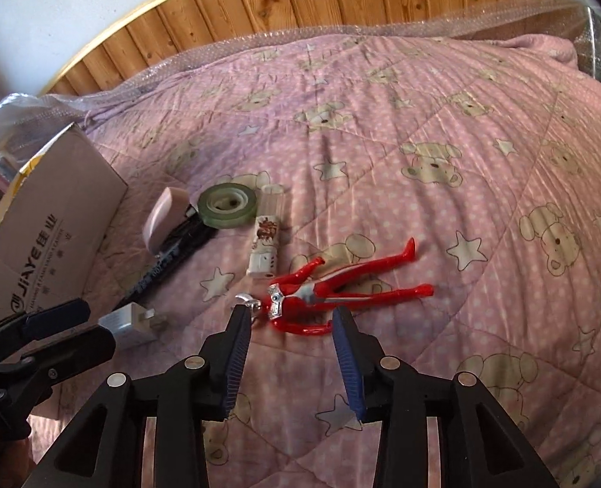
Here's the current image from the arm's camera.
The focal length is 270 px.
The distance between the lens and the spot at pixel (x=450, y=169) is 19.2 centimeters.
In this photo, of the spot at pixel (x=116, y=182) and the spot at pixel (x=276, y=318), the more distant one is the spot at pixel (x=116, y=182).
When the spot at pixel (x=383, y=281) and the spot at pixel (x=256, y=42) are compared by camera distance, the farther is the spot at pixel (x=256, y=42).
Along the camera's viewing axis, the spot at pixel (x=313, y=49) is 40.2 centimeters out.
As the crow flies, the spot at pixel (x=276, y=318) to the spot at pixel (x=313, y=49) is 48.2 centimeters.
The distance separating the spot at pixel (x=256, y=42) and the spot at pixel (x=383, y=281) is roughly 54.6 centimeters.
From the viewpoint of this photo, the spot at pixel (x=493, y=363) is 11.3 centimeters away.
